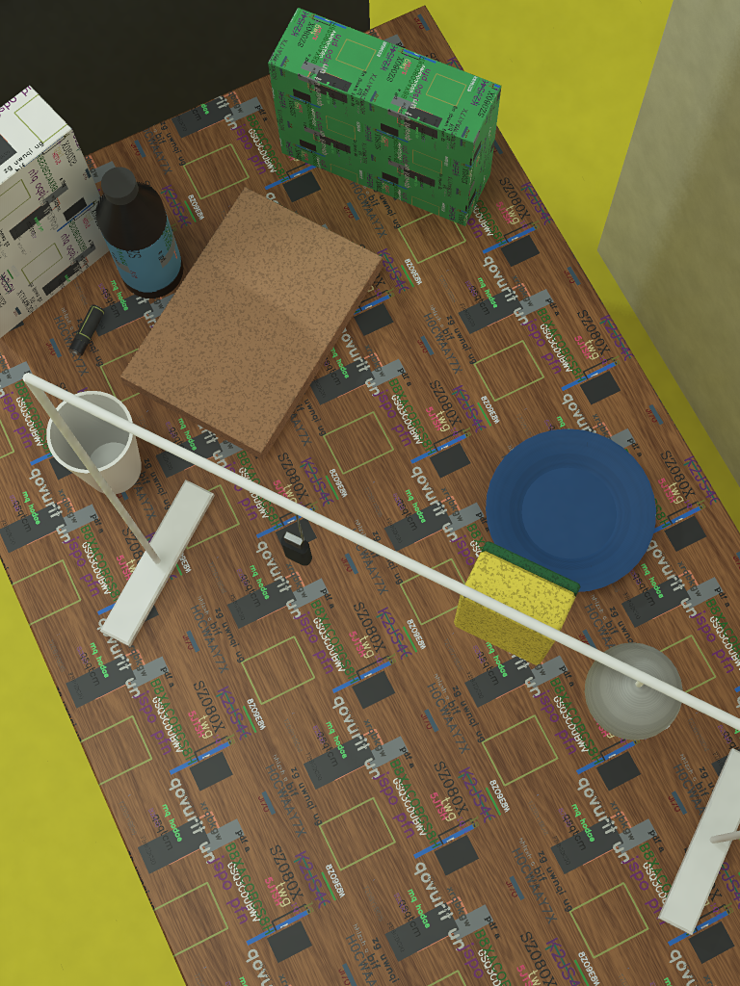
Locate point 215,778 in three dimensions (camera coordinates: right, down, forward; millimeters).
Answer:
(-137, 253, 1241)

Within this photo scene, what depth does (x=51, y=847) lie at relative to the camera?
6.968ft

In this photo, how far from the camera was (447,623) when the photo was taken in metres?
1.276

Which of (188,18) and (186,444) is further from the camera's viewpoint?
(188,18)

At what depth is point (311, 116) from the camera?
131.6cm

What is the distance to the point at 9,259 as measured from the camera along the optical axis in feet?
4.159

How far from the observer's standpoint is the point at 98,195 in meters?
1.295

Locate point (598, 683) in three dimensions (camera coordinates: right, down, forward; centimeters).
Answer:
(13.2, 11.0, 81.0)

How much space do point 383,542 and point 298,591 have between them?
9.1 cm

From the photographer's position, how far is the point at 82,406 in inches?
32.60

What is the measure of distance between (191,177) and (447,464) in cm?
39.5

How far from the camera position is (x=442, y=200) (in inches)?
53.45

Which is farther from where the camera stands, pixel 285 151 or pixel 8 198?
pixel 285 151

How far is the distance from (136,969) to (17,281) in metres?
1.182

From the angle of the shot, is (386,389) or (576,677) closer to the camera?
(576,677)

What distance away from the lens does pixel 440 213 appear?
1.383 meters

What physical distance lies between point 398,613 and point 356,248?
1.171 feet
